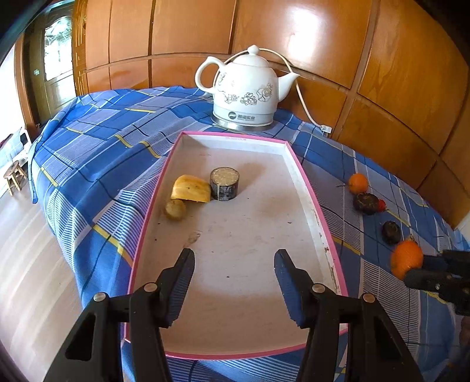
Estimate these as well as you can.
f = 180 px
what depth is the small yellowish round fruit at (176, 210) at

around 18.1 centimeters

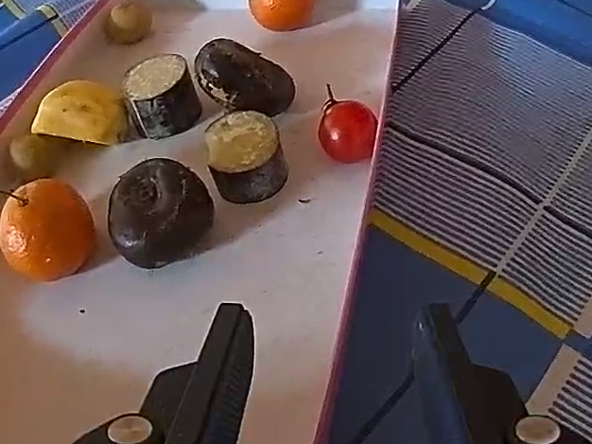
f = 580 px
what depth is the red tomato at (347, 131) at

around 23.8 centimeters

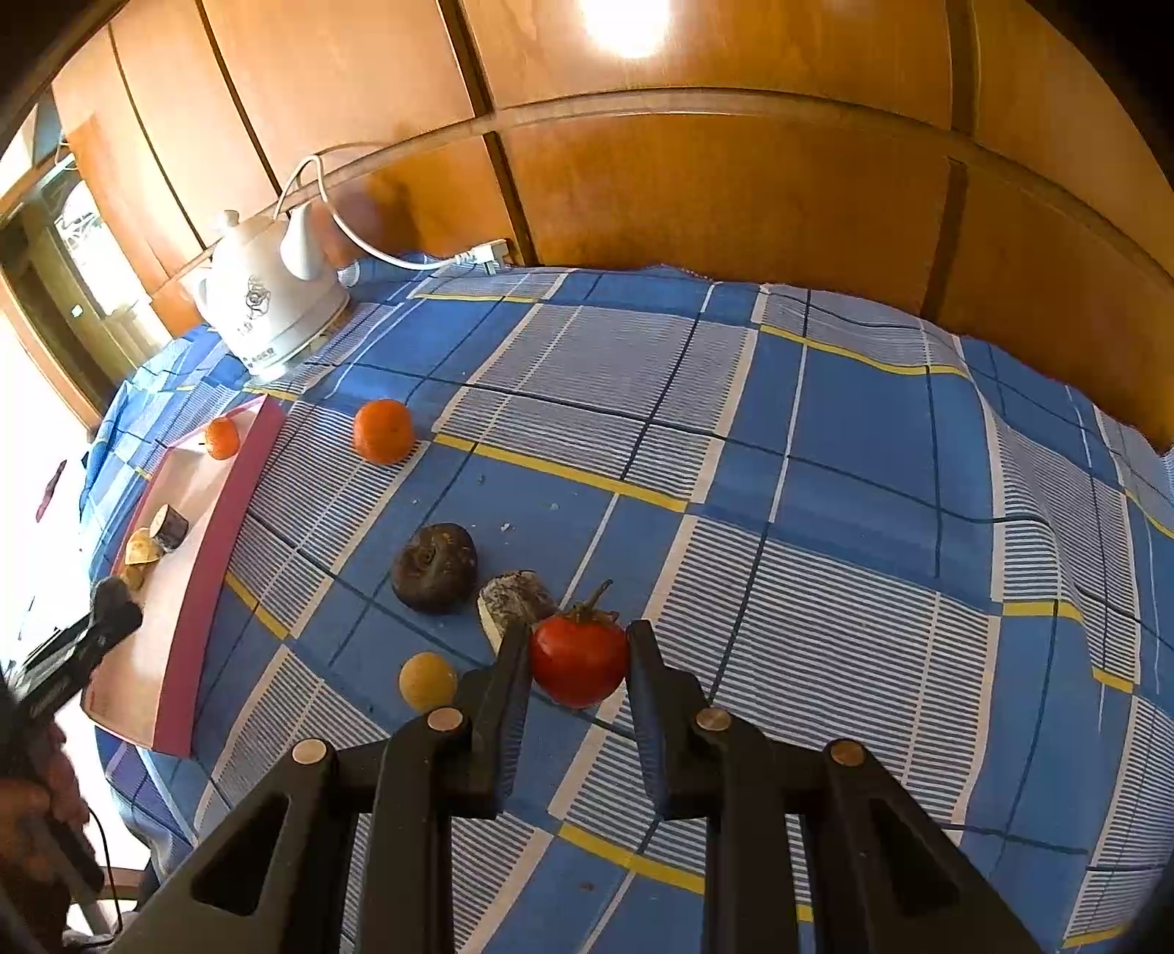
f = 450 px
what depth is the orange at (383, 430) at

around 24.7 centimeters

